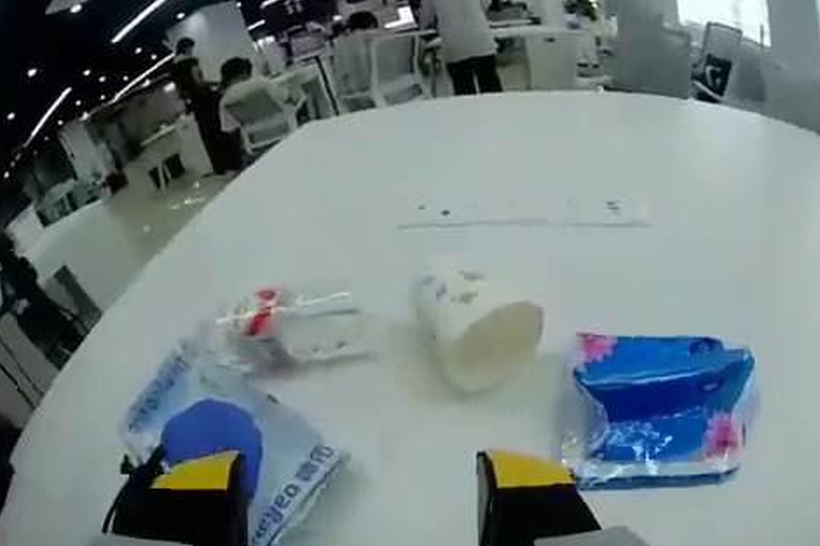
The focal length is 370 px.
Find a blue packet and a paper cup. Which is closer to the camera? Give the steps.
Blue packet: pixel (203, 410), depth ~ 27.4 cm
Paper cup: pixel (485, 332), depth ~ 20.9 cm
Comparison: 20.9 < 27.4
Closer: paper cup
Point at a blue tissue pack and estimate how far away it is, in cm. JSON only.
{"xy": [660, 403], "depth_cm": 15.5}
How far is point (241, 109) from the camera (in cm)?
238.0
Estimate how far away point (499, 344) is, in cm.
21.7
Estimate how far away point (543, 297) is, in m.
0.275
